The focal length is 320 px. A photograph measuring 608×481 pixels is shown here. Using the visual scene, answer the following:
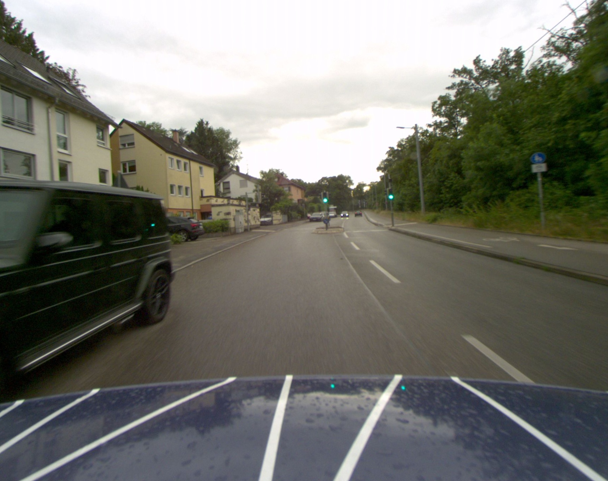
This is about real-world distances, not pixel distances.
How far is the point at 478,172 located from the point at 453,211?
18.1 ft

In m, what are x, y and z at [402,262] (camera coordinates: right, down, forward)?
(2.94, 0.62, 10.00)

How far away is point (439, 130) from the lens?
59.4 metres

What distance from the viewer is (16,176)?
50.7 ft

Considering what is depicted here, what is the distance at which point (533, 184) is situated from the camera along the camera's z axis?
1673 cm

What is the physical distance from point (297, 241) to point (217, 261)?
714cm

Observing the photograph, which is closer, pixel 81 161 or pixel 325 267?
pixel 325 267

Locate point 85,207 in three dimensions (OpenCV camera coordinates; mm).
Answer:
(-2369, -363, 3361)

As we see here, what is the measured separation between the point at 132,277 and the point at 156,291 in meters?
0.56

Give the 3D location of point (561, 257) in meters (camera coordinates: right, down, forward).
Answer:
(6.56, 0.39, 8.65)

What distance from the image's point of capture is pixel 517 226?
14369 millimetres

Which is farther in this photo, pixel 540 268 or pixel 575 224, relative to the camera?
pixel 575 224

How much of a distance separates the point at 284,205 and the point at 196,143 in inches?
1432

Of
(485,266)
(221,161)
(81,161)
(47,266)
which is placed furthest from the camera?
(221,161)

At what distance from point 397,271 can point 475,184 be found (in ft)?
53.9

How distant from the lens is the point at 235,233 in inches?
1031

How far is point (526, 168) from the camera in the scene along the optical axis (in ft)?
55.6

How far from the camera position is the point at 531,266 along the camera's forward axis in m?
8.06

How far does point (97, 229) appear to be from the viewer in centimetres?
351

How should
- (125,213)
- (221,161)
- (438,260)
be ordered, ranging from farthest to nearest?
(221,161) > (438,260) > (125,213)

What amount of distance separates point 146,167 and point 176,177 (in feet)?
9.20

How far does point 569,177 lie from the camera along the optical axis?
50.8 feet

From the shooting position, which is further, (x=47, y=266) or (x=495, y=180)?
(x=495, y=180)
